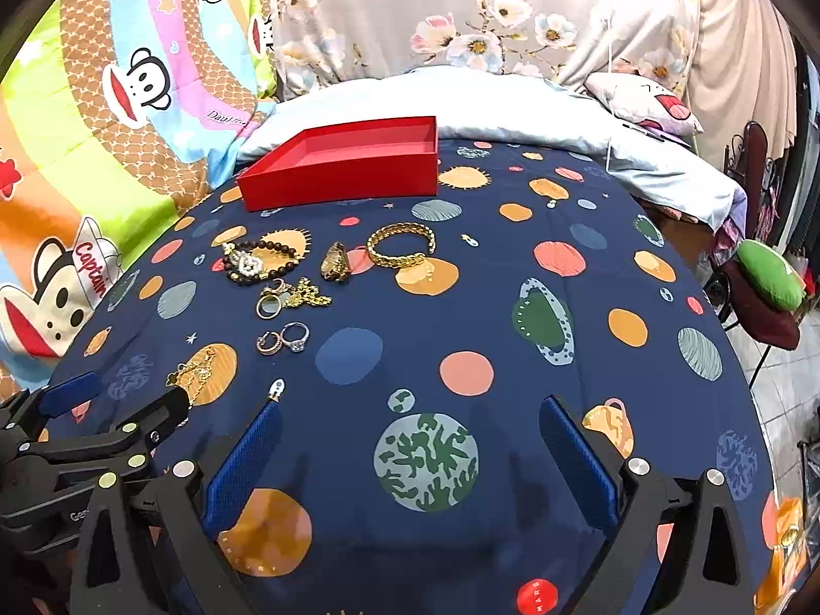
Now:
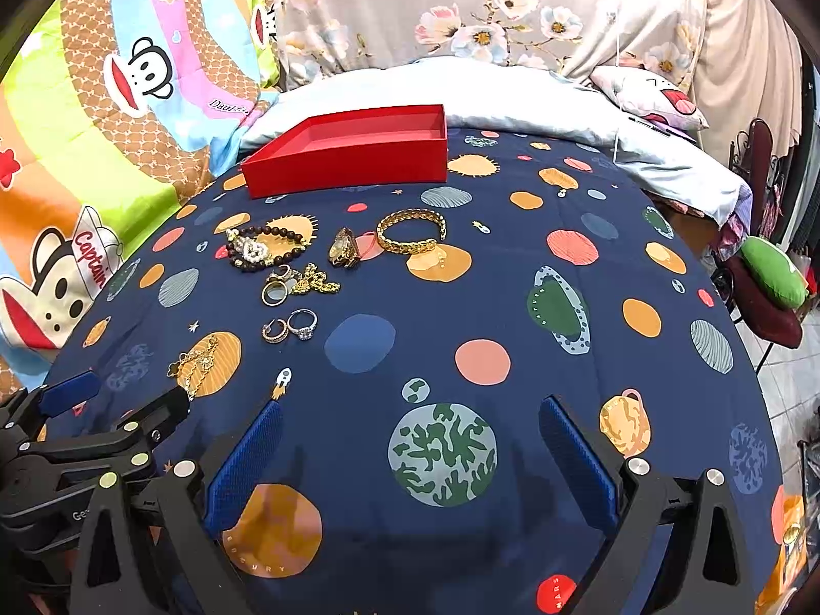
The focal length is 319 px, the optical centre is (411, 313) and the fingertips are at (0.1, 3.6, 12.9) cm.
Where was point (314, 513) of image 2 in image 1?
[305, 516]
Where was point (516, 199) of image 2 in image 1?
[505, 211]
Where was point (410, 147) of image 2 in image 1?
[401, 161]
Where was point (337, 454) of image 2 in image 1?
[327, 461]
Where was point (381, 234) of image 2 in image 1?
[371, 248]
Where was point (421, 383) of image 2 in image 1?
[406, 394]
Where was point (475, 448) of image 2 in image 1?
[458, 456]
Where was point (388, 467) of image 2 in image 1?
[374, 474]
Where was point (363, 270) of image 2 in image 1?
[353, 283]
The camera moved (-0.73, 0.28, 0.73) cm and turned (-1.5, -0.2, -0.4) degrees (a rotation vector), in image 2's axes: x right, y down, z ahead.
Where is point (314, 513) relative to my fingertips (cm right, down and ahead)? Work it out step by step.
Same point in image 1: (305, 516)
Lens distortion: too large to triangulate
Estimated depth ≈ 11.9 cm
Right of the camera ≈ -4.4 cm
Down from the camera ≈ 9.1 cm
Offset = (right, down, depth) − fingertips = (-4.4, 9.1, 11.9) − (0.1, 3.6, 12.9) = (-4.5, 5.5, -1.0) cm
Between the fingers? no
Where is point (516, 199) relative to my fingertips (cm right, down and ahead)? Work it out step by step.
Same point in image 1: (505, 211)
Lens distortion: small
Without the rotation = (505, 211) rotated by (1.5, 0.2, 0.4) degrees = (508, 202)
Disparity in x = 508 − 516 = -8 px, too small to triangulate
Estimated depth ≈ 29.4 cm
Right of the camera ≈ 10.5 cm
Down from the camera ≈ -11.5 cm
Offset = (right, down, depth) − fingertips = (10.5, -11.5, 29.4) − (0.1, 3.6, 12.9) = (10.4, -15.1, 16.5) cm
Between the fingers? no
